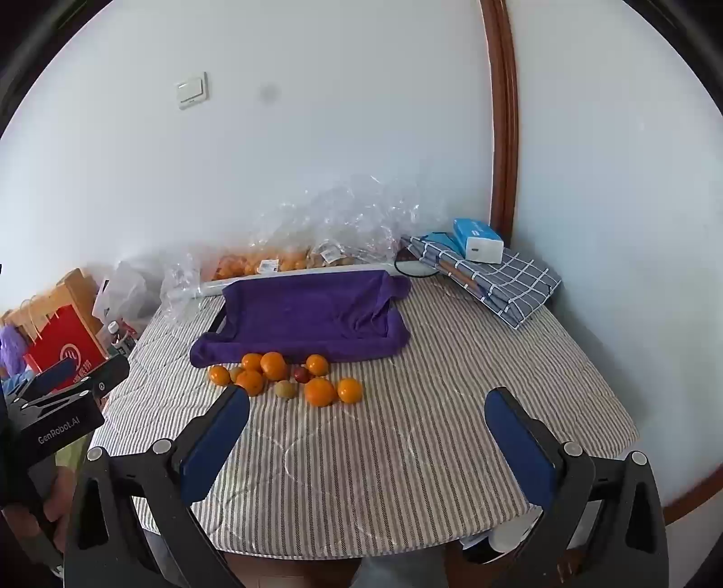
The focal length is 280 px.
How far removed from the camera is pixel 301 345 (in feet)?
1.333

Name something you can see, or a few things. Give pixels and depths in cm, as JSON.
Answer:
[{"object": "blue box", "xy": [479, 239], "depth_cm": 54.9}, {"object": "purple cloth", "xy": [312, 319], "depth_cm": 50.1}, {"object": "small red fruit", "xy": [300, 373], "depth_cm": 38.5}]

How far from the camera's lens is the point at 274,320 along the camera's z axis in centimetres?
50.4

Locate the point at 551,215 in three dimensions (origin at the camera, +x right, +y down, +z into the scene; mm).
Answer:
(439, -220, 532)

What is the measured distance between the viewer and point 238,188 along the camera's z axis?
61.8 cm

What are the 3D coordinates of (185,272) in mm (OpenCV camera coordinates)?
(-425, -84, 549)

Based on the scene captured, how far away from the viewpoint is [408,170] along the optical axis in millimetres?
651

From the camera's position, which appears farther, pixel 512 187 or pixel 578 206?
pixel 512 187

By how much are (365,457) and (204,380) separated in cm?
29.4

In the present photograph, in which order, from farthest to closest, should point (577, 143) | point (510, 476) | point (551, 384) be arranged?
point (577, 143) > point (551, 384) > point (510, 476)

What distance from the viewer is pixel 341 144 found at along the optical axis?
0.595 meters

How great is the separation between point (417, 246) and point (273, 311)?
0.332 meters

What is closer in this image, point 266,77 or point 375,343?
point 375,343

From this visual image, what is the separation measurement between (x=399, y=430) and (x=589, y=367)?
1.132 feet

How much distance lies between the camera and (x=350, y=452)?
298 mm

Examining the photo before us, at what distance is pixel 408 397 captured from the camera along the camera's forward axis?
1.171ft

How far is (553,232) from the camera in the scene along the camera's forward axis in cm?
53.8

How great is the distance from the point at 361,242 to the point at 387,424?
414mm
